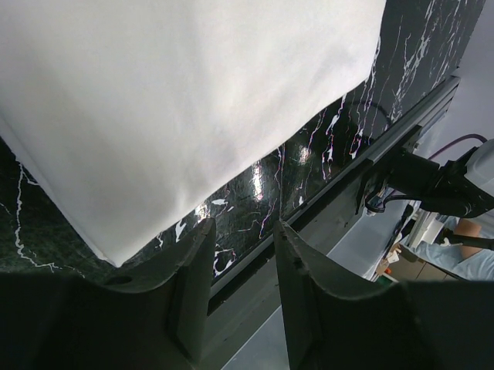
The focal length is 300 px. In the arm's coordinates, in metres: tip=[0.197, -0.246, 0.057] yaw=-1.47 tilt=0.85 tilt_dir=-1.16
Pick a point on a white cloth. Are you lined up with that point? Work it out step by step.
White cloth: pixel (137, 104)
Where the gripper would land if lowered straight down: (197, 195)
Gap right in the picture ≈ -0.024 m
Gap up in the picture ≈ 0.060 m
Picture right, in the arm's axes = (cos(yaw), sin(yaw)) = (cos(-1.47), sin(-1.47)) = (0.101, -0.995)
Picture up, in the arm's axes = (-sin(yaw), cos(yaw)) = (0.995, 0.101)
Move = gap right × picture right + gap up × picture up = -0.024 × (0.101, -0.995) + 0.060 × (0.995, 0.101) = (0.057, 0.030) m
Goal = tip + move = (0.197, -0.246) + (0.057, 0.030) = (0.254, -0.216) m
Distance to move = √(0.057² + 0.030²) = 0.064 m
Lined up (within 0.02 m)? 0.064 ≥ 0.02, so no
